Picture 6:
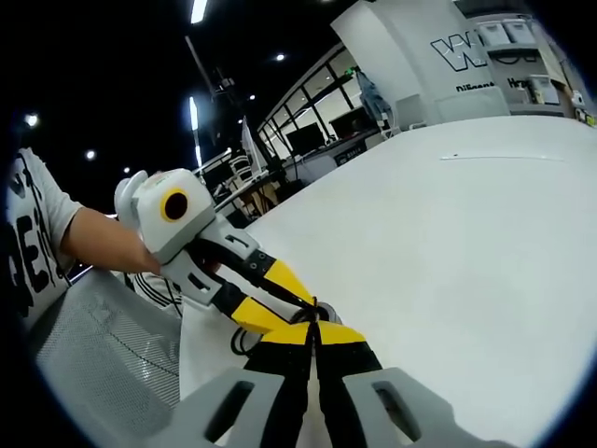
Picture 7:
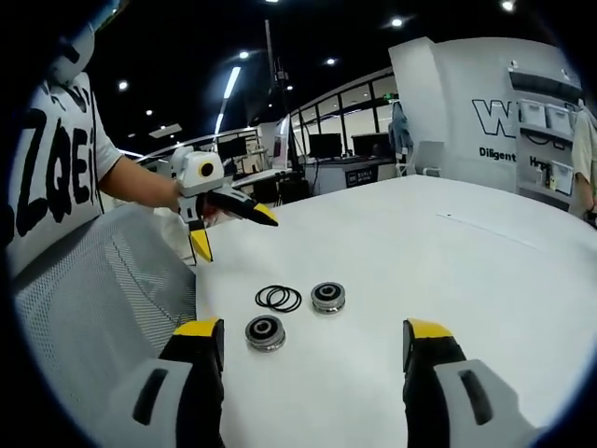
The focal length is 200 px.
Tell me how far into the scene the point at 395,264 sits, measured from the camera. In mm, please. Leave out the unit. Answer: 287
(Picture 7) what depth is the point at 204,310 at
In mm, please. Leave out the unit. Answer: 244
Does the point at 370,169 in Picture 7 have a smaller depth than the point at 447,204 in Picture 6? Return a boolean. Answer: false
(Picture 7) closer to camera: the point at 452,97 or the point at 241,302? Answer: point at 241,302
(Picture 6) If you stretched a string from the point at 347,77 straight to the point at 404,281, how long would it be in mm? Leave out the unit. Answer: 3751
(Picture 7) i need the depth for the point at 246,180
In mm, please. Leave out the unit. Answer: 774
